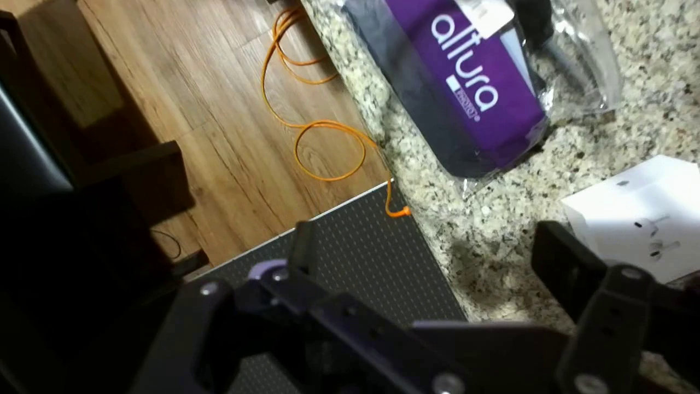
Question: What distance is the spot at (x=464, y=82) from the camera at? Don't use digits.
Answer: Thirty-two centimetres

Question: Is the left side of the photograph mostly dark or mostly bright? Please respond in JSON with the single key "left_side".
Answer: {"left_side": "mostly dark"}

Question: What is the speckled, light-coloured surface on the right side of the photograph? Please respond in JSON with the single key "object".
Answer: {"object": "granite-style countertop"}

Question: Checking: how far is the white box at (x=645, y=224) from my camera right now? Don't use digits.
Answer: Thirty-six centimetres

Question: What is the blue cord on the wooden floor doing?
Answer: The cord is orange, lying in loops.

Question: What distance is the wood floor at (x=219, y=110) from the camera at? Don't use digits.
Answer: One hundred twenty-four centimetres

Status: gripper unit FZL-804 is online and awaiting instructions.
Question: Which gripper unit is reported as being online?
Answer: FZL-804

